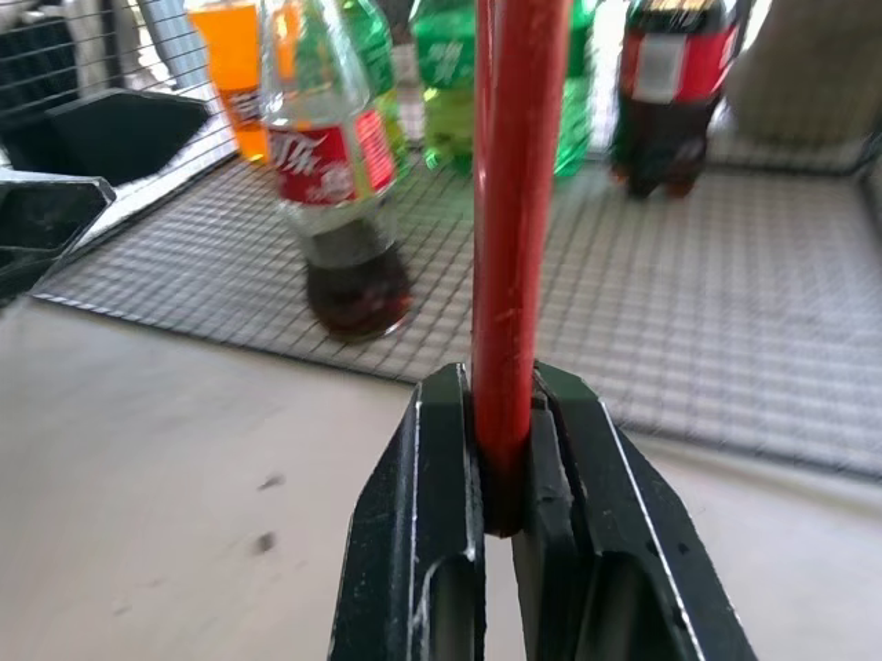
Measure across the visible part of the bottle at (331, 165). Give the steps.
Actual size ~ 4.9 cm
Opposite edges: (277, 175), (391, 156)
Size in pixels = sqrt((391 - 277)**2 + (175 - 156)**2) = 116 px
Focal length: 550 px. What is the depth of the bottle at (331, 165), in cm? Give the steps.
Distance = focal length * actual size / size in pixels = 550 * 4.9 / 116 = 23.2 cm
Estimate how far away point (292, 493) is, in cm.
21.2
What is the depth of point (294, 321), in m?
0.289
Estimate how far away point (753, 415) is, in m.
0.214
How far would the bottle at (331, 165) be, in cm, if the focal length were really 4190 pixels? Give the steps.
Distance = focal length * actual size / size in pixels = 4190 * 4.9 / 116 = 177.0 cm
